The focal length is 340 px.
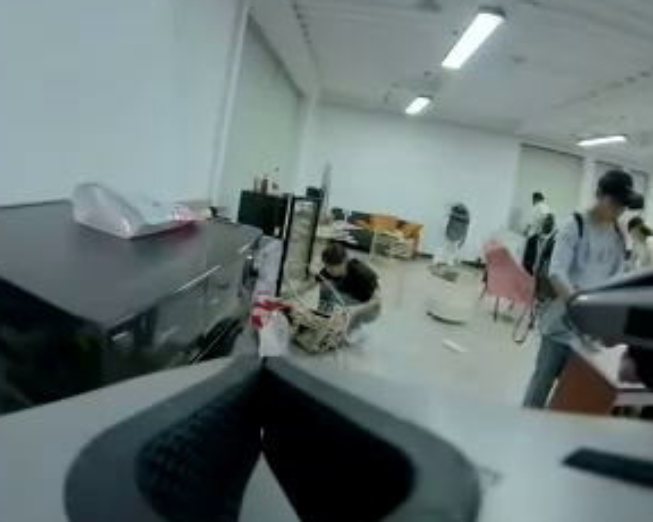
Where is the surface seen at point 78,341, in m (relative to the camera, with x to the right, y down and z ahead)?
(-0.252, 0.096, 0.305)

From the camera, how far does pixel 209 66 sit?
1.843 meters

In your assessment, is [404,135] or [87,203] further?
[404,135]

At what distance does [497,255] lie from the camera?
160.14 inches

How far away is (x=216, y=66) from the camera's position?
194.0cm

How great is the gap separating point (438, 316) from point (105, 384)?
3.990m

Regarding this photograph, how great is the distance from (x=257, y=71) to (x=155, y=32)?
2.223 metres

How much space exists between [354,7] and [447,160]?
3.042m

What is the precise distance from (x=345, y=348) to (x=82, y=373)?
8.744 feet

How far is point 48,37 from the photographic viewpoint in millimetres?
688

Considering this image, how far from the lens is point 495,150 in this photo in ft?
17.252

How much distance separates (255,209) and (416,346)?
6.266ft

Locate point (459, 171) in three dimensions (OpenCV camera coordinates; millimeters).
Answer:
(2144, -1357, 5298)

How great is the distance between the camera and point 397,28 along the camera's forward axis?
3.190m

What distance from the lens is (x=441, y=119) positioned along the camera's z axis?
16.906ft

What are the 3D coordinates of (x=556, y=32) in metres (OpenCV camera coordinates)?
(2.282, -1.989, 2.567)

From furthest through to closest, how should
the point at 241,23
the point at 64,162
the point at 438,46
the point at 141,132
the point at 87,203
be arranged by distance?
1. the point at 438,46
2. the point at 241,23
3. the point at 141,132
4. the point at 64,162
5. the point at 87,203

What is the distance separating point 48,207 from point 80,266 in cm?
36.3

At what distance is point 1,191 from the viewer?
28.19 inches

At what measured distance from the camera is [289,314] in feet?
7.353

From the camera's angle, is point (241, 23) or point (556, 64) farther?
point (556, 64)

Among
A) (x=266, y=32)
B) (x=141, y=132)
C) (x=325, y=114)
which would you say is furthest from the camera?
(x=325, y=114)
